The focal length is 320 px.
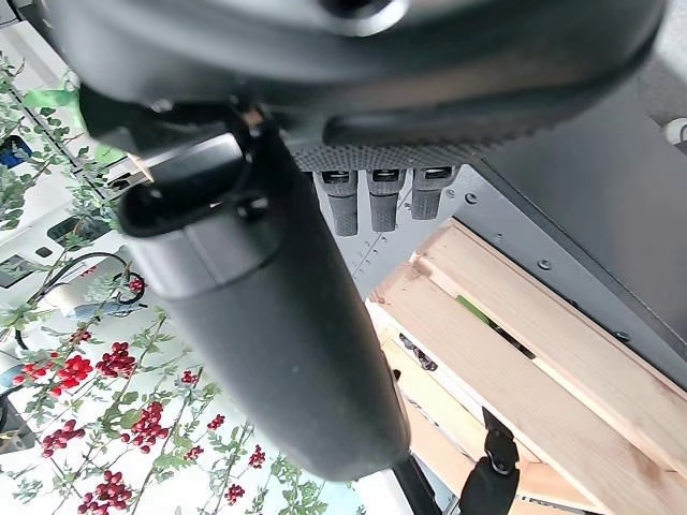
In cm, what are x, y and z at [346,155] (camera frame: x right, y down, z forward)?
(0.1, -2.8, 8.1)

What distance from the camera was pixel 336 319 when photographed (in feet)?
0.25

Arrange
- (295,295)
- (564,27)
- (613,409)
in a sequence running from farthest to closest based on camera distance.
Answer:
(613,409), (295,295), (564,27)

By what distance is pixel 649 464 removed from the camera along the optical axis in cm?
27.1

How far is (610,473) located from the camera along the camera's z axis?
0.878ft

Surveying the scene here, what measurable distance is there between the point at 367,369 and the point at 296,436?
25 mm

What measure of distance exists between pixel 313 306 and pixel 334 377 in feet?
0.07

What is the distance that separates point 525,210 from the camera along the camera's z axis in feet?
1.09

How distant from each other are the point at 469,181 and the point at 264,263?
32.2cm

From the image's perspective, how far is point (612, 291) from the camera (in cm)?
31.5

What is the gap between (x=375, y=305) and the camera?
33.6 centimetres

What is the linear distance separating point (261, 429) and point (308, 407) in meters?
0.02

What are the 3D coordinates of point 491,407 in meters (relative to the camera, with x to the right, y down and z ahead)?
(0.133, 0.127, 0.289)

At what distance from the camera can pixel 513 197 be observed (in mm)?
336

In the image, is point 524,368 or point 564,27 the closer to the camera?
point 564,27

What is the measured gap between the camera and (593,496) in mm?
260

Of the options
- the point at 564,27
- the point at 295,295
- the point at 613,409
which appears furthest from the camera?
the point at 613,409

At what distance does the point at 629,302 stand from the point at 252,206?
0.39 m

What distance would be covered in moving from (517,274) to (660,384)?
15.3cm

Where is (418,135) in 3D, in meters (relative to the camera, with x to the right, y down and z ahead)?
(0.015, -0.027, 0.067)

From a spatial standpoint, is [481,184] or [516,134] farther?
[481,184]

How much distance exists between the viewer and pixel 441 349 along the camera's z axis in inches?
12.36

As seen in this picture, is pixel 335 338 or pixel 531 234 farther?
pixel 531 234
